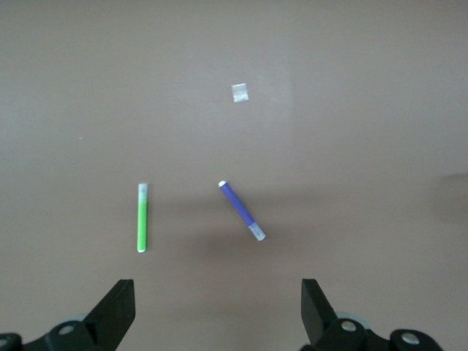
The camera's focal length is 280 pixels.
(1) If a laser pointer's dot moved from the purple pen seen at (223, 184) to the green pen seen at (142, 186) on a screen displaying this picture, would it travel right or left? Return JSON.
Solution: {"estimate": "left"}
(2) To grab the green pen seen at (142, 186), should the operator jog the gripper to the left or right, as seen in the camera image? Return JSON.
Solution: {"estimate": "left"}
